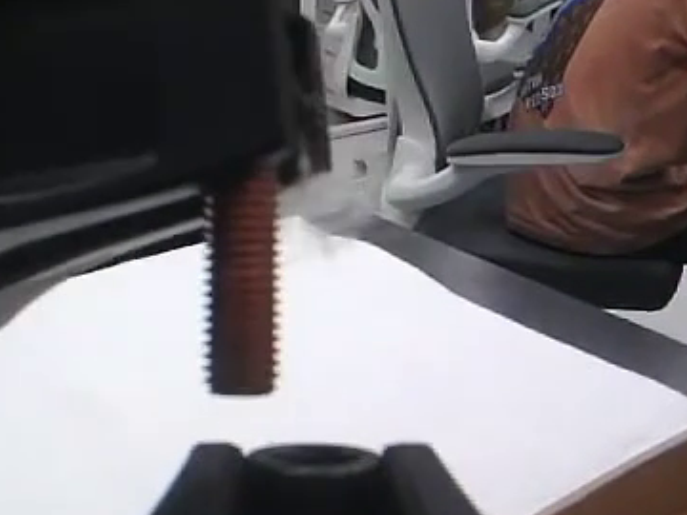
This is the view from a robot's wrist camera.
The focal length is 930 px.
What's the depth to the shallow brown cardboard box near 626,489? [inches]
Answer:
17.3
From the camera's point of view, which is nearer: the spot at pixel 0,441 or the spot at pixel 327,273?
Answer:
spot at pixel 0,441
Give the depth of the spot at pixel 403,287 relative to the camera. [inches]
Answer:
28.4
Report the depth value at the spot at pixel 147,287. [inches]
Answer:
28.3
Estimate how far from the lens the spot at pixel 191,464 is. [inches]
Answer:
4.3
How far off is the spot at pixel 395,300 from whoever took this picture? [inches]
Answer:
27.6
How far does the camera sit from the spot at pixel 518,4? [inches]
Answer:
134.1
